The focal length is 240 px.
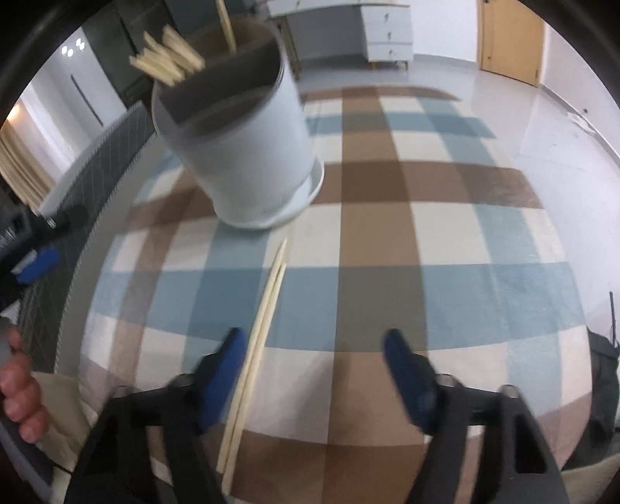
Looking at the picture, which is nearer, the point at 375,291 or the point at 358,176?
the point at 375,291

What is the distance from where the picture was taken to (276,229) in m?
0.210

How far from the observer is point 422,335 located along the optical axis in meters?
0.144

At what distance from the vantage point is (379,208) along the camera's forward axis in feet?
0.653

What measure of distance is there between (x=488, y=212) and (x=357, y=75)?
5.415ft

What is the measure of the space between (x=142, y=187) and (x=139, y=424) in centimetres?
42.6

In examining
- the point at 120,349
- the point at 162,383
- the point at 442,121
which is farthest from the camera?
the point at 442,121

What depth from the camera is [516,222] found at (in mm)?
164

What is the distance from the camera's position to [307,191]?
203mm

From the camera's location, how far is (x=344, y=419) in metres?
0.129

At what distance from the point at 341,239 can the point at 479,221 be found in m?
0.127

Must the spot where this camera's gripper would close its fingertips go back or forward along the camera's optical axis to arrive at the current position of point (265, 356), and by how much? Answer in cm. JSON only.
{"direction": "forward", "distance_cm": 2.9}

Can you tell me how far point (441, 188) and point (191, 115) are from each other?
0.236 m

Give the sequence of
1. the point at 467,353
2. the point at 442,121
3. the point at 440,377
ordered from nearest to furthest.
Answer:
1. the point at 440,377
2. the point at 467,353
3. the point at 442,121

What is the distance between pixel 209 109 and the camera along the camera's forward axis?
151mm

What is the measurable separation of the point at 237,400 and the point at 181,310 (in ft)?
0.321

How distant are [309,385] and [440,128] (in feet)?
1.075

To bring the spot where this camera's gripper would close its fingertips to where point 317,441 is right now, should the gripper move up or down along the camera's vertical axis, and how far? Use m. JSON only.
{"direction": "down", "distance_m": 0.074}

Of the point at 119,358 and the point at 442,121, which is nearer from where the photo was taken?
the point at 119,358

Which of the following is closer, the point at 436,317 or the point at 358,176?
the point at 436,317

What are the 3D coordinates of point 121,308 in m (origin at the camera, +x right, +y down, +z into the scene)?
(-0.229, 0.047, 0.209)

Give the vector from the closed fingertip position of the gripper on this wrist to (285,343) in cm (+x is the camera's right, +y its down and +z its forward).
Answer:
(-2.2, 1.5, 3.1)

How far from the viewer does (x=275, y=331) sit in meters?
0.166

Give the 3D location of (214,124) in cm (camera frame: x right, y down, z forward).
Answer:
(-7.2, -10.1, 13.4)

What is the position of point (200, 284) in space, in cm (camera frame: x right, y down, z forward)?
(-10.5, 1.4, 19.9)

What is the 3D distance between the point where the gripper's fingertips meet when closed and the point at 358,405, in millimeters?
56

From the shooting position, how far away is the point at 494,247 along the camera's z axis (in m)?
0.160
